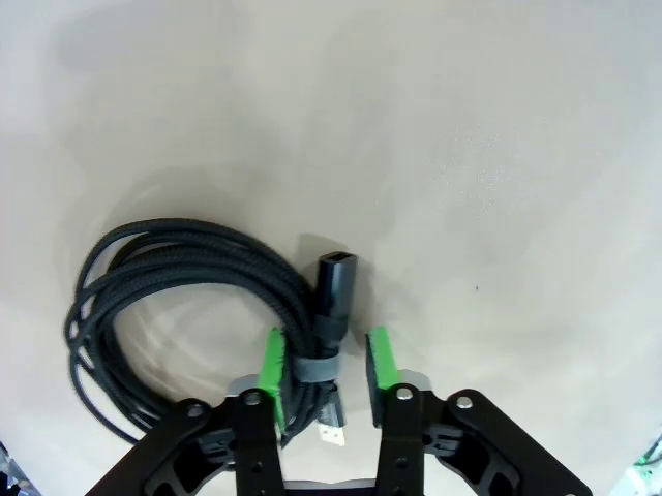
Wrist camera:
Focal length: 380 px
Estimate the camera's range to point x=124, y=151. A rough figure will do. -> Around 0.13 meters.
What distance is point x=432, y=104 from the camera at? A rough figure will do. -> Around 0.12 meters.
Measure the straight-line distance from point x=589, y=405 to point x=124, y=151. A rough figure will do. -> Around 0.29 meters.
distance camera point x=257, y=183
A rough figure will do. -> Around 0.13 meters.
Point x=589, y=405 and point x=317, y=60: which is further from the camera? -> Point x=589, y=405.
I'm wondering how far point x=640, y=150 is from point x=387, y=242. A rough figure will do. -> Around 0.13 meters.
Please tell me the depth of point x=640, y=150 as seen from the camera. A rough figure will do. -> Around 0.13 meters.
